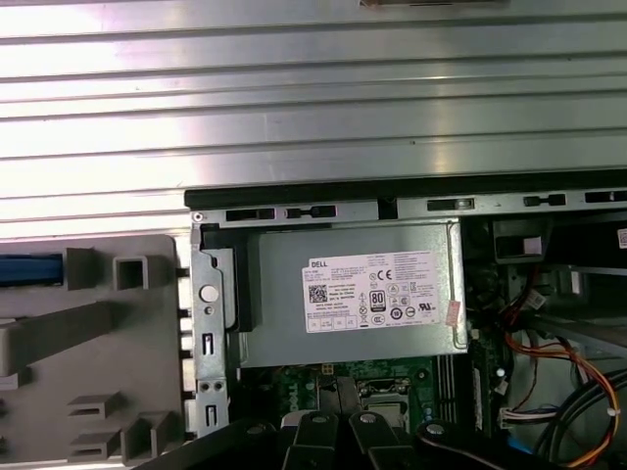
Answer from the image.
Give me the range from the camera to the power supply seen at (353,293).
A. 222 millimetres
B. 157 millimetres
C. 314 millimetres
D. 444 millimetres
A. 222 millimetres
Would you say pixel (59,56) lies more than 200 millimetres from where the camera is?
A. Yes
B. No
A. Yes
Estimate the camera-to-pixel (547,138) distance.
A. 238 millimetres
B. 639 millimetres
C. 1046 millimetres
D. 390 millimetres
D. 390 millimetres
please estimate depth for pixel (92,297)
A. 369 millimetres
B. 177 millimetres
A. 369 millimetres
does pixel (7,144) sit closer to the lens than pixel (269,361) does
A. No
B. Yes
A. No
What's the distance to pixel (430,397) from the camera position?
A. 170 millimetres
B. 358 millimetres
B. 358 millimetres
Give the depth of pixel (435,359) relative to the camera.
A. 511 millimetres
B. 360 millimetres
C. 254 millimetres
B. 360 millimetres
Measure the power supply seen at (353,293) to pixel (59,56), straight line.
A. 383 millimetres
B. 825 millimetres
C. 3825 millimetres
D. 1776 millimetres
A. 383 millimetres
